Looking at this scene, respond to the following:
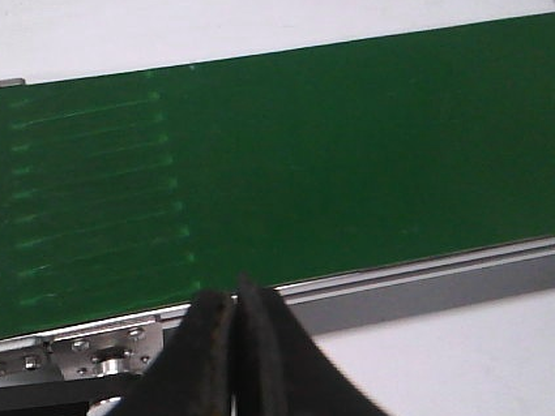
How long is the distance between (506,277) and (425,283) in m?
0.049

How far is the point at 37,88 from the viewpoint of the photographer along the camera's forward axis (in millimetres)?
348

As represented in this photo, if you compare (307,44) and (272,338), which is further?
(307,44)

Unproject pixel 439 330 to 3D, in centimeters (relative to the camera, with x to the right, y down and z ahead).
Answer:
(9.0, 6.8, 36.9)

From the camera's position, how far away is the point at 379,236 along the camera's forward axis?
1.041 ft

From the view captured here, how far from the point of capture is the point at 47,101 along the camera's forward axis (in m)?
0.344

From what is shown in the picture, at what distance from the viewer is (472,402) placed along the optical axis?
0.350m

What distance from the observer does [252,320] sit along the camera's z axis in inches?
4.18

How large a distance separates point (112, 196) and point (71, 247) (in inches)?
1.33

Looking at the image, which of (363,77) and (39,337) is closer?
(39,337)

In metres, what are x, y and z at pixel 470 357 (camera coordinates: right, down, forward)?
(0.105, 0.081, 0.362)

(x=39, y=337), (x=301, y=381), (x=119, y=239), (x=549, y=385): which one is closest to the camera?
(x=301, y=381)

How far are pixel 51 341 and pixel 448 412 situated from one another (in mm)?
205

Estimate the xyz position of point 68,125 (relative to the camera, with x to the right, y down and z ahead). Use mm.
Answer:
(-112, -44, 336)

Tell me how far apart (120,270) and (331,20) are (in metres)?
0.293

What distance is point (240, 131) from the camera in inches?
13.58

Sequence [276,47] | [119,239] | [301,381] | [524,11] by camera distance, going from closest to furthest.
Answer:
1. [301,381]
2. [119,239]
3. [276,47]
4. [524,11]

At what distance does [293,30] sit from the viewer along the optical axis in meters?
0.489

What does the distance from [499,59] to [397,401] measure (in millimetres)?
206

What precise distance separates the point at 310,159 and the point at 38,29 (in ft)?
0.844

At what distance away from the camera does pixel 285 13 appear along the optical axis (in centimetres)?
49.9

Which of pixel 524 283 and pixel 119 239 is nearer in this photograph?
pixel 119 239

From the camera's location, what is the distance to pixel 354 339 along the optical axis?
0.362 m
